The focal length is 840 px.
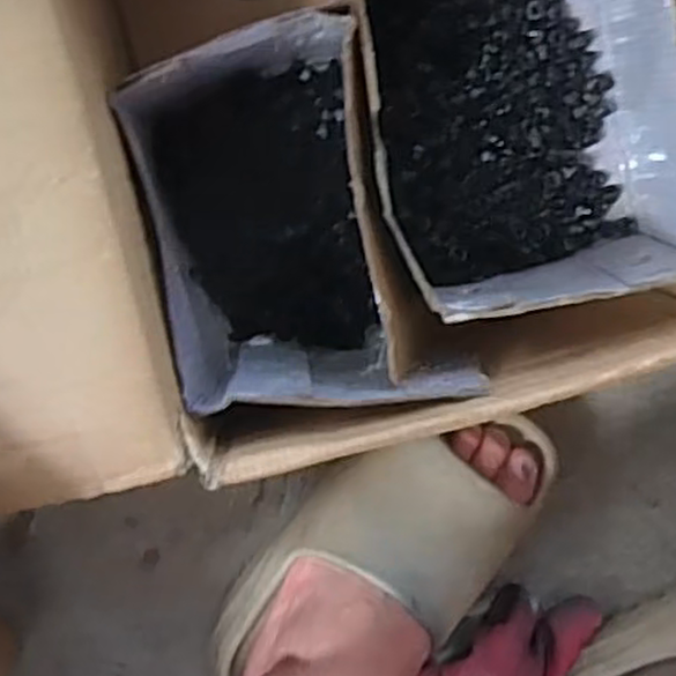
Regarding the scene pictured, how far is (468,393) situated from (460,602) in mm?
137

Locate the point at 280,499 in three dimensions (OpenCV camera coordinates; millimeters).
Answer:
(-39, 102, 567)

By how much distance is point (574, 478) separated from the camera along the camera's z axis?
22.55 inches

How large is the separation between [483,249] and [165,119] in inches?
7.61

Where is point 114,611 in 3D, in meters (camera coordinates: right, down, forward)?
(-0.151, 0.178, 0.582)

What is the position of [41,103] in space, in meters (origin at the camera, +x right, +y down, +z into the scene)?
(-0.132, -0.105, 0.356)

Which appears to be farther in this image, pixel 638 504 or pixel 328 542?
pixel 638 504

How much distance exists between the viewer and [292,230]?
0.489 metres

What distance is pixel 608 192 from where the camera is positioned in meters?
0.507

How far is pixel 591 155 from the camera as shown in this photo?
501 mm

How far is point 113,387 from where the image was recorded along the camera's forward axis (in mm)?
396

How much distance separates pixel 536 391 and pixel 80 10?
0.926 feet

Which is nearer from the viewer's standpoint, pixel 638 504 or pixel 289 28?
pixel 289 28

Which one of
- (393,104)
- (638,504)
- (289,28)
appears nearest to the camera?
(289,28)

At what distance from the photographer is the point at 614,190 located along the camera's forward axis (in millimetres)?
506

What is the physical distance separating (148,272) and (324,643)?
23.1cm

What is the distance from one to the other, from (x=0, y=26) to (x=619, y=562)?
0.497 metres

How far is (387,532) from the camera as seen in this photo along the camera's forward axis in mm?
483

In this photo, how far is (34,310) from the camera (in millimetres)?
389

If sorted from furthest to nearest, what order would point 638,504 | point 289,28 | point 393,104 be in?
point 638,504 → point 393,104 → point 289,28

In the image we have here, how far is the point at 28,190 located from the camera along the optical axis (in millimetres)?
371

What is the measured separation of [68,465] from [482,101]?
0.965 ft
